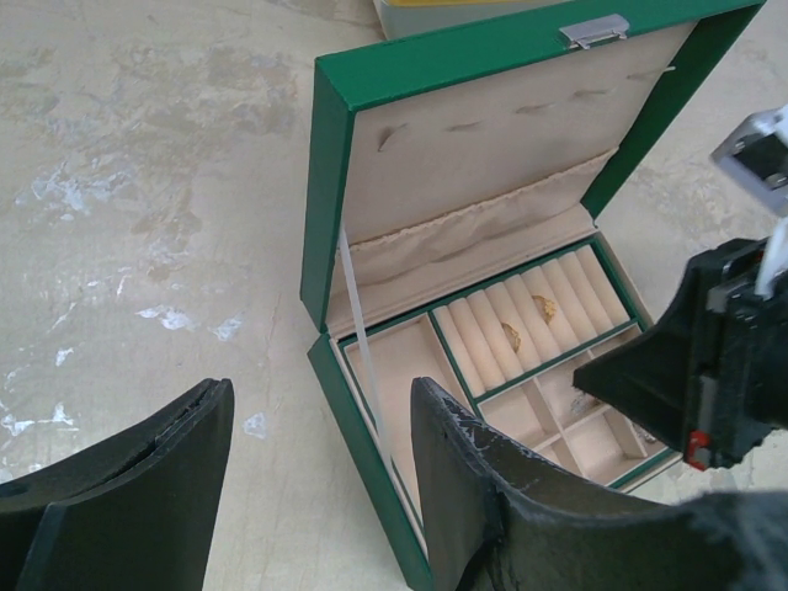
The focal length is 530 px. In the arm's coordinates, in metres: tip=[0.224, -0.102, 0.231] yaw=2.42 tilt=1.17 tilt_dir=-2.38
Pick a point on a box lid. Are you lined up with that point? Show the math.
Box lid: at (472, 113)
Spot straight below the gripper: (268, 444)
Gap right in the picture ~ 0.074 m
Gap up in the picture ~ 0.136 m
Picture right, in the arm's axes = (cos(yaw), sin(yaw)) = (cos(2.42), sin(2.42)) = (-0.751, 0.661)
Picture up, in the arm's axes = (-sin(yaw), cos(yaw)) = (-0.661, -0.751)
Move = gap right * picture right + gap up * picture up = 0.074 * (-0.751, 0.661) + 0.136 * (-0.661, -0.751) = (-0.145, -0.053) m
New position = tip + move = (0.224, -0.102) + (-0.145, -0.053) = (0.079, -0.155) m
Distance to move = sqrt((-0.145)**2 + (-0.053)**2) = 0.154 m
Lined up (within 0.02 m)? 0.154 >= 0.02, so no
